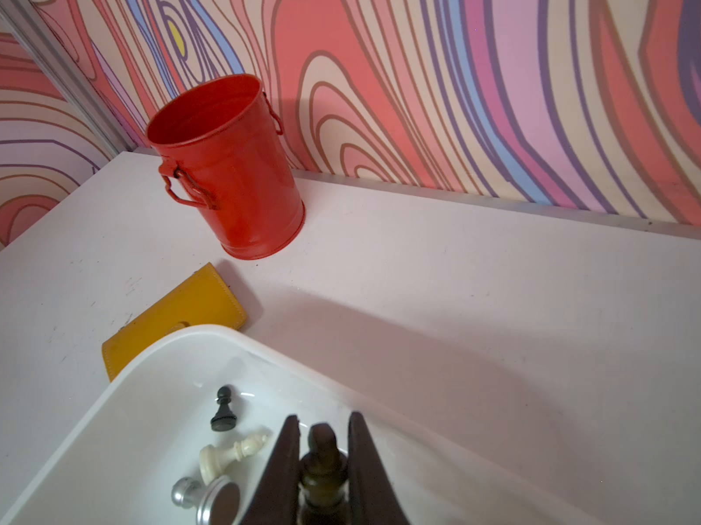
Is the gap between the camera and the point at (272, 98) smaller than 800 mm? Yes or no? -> yes
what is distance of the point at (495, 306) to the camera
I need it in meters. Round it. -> about 0.21 m
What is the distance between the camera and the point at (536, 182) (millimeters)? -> about 267 mm
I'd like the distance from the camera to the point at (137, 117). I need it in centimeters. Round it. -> about 47 cm
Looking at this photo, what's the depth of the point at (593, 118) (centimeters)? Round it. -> about 22 cm
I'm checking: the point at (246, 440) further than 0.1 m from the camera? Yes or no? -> yes
